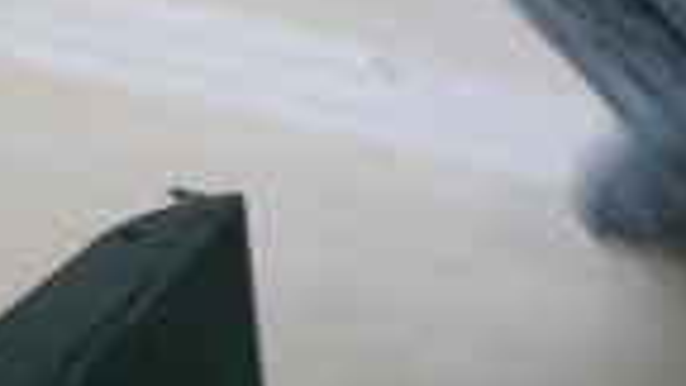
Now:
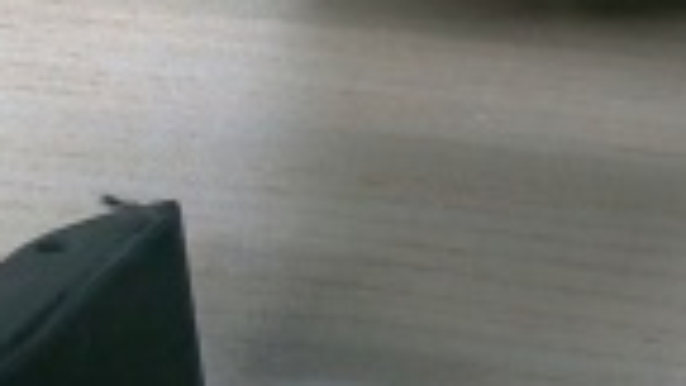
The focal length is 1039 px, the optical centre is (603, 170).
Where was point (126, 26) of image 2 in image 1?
[531, 238]
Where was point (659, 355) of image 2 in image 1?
out of view
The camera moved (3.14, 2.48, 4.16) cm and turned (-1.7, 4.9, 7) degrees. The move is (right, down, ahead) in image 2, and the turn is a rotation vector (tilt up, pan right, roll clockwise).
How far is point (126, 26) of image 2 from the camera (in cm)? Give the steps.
In image 1: (531, 238)
Lens distortion: small
Corrected for the turn = (531, 238) rotated by (1.7, -4.9, -7) degrees = (448, 221)
Parallax in x = 448 - 126 = 322 px
Pixels from centre = 448 - 603 = -155 px
Depth = (focal length × move right - pixels from centre × move ahead) / parallax = (1039 × 3.14 - (-155) × 4.16) / 322 = (3262.46 - (-644.8)) / 322 = 3907.26 / 322 = 12.1 cm
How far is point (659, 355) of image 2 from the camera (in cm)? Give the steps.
In image 1: out of view, so can't triangulate
Depth ≈ 10.3 cm
